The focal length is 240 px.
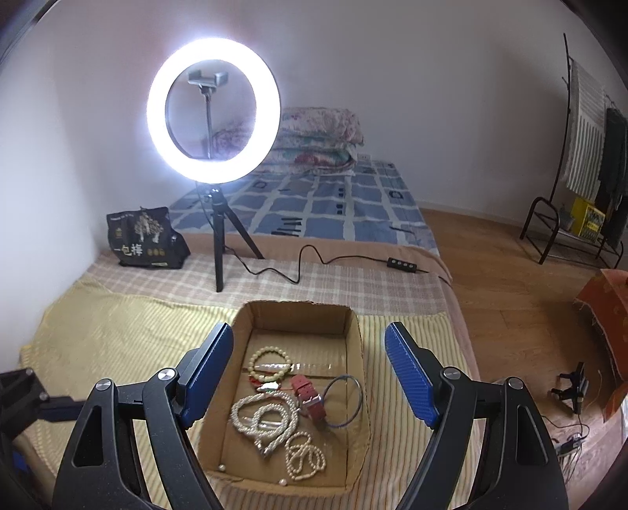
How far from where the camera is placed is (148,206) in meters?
0.768

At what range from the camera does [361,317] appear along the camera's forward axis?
0.406m

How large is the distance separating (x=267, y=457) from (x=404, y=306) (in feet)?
1.135

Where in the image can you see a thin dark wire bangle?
[345,399]

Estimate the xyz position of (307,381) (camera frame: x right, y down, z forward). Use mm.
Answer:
(-1, 141, 258)

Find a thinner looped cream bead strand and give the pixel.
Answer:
(305, 455)

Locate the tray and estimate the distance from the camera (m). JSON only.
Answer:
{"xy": [355, 333], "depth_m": 0.321}

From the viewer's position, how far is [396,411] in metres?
0.267

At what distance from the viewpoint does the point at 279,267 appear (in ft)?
1.724

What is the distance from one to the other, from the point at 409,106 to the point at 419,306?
135.2cm

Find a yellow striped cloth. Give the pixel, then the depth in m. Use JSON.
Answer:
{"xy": [117, 326], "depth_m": 0.367}

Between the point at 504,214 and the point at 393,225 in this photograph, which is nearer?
the point at 393,225

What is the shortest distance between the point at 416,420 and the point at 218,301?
1.297 feet

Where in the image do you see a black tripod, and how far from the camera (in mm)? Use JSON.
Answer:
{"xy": [218, 245], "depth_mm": 457}

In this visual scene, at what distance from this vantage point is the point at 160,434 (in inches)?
1.76

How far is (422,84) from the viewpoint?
41.88 inches

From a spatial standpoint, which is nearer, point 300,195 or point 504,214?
point 300,195

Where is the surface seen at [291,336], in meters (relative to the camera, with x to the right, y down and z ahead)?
(-0.029, 0.119, 0.371)

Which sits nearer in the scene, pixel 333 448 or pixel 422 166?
pixel 333 448

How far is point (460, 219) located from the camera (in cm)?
146.8

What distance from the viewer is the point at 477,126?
3.668ft

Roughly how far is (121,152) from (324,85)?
118.6 centimetres
